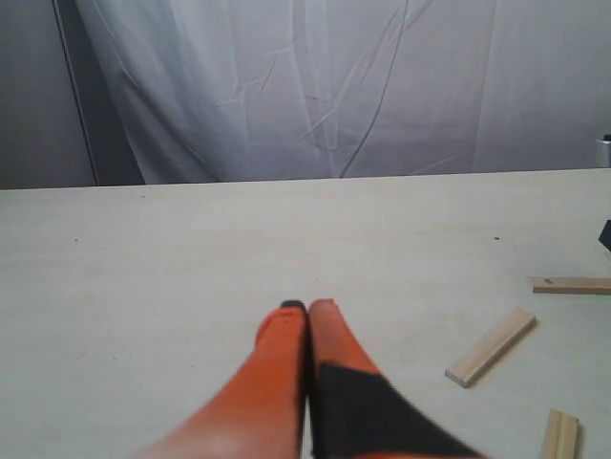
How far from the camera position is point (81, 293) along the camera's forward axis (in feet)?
1.529

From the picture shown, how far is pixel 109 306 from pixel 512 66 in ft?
2.303

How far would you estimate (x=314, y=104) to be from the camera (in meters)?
0.813

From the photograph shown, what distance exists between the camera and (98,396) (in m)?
0.353

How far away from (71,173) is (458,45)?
2.676ft

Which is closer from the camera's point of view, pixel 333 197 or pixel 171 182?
pixel 333 197

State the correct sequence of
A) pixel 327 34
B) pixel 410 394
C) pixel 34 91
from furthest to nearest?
pixel 34 91 > pixel 327 34 > pixel 410 394

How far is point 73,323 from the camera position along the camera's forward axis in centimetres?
42.6

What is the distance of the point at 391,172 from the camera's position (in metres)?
0.875

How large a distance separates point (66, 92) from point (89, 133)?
0.092 metres

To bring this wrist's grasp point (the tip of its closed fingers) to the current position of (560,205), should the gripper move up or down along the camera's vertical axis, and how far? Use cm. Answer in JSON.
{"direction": "up", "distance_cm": 3.6}

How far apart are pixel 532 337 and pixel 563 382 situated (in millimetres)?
48

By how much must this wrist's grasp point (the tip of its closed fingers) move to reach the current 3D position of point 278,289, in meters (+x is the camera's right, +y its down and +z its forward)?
(-0.027, 0.048, 0.345)

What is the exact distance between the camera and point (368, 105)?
0.812 metres

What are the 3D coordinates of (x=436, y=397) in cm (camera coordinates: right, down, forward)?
(9.7, 13.8, 34.6)

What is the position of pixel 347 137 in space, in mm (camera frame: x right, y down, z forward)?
(80, -127, 841)

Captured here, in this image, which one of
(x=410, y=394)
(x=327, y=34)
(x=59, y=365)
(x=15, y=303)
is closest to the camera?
(x=410, y=394)

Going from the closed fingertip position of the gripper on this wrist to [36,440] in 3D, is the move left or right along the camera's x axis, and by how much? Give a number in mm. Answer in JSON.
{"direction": "left", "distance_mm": 182}

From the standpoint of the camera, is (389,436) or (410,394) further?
(410,394)

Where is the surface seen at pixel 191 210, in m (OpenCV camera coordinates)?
(-0.148, 0.003, 0.620)

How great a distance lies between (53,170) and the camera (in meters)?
0.978

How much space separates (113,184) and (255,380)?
3.542 feet

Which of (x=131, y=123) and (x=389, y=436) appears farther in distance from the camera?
(x=131, y=123)

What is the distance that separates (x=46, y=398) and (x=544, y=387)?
0.370 meters

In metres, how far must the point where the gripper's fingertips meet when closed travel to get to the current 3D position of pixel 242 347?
0.292

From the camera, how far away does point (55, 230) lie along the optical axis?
57.9 centimetres

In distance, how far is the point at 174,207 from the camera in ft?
2.065
